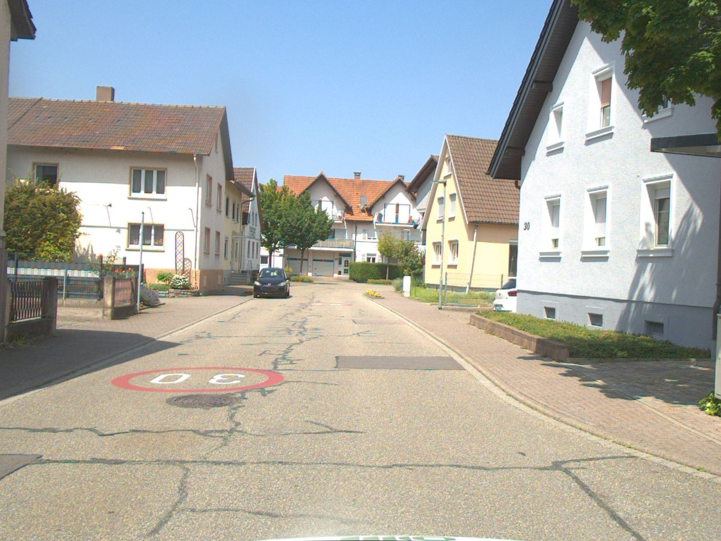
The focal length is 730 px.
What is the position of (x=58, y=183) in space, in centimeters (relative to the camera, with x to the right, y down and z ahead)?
(-1326, -365, 3187)

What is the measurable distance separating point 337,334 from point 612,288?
641 cm

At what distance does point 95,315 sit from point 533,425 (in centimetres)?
1547

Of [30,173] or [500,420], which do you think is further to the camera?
[30,173]

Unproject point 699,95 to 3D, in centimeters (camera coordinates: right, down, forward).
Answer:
(396, -195, 850)

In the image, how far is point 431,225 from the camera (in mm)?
48803

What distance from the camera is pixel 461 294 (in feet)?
132

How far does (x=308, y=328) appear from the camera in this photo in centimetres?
1870

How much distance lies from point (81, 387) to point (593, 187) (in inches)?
497

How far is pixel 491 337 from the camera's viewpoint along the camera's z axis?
16.4m

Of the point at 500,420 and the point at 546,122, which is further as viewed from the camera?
the point at 546,122

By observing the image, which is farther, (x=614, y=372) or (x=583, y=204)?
(x=583, y=204)

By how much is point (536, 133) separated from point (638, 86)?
431 inches

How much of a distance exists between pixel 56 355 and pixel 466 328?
10.5m

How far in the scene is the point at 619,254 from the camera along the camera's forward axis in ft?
53.4

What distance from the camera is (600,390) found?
9480 mm

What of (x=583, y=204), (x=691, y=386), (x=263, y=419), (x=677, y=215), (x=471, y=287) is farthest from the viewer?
(x=471, y=287)

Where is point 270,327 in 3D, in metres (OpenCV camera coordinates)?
(-2.32, 1.41, 18.74)

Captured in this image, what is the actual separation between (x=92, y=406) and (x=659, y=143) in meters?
9.78

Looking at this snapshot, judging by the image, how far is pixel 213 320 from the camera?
2083cm

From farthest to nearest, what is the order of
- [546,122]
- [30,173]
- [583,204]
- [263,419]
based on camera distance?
[30,173]
[546,122]
[583,204]
[263,419]

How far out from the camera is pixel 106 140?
33.8 meters

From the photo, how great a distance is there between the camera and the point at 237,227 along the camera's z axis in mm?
52844
